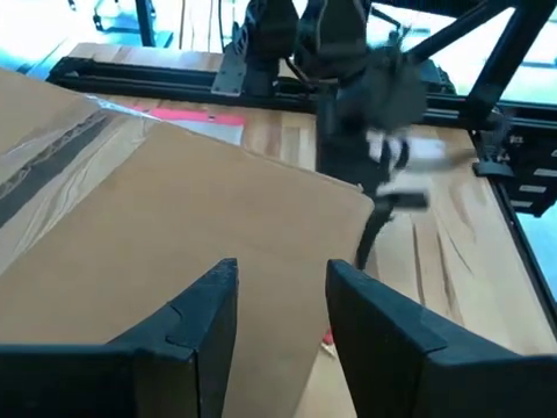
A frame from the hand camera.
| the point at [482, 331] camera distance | 430 mm. |
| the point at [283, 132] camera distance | 637 mm. |
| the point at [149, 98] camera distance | 668 mm. |
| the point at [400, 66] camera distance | 359 mm. |
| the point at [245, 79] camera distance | 663 mm. |
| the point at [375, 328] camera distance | 74 mm. |
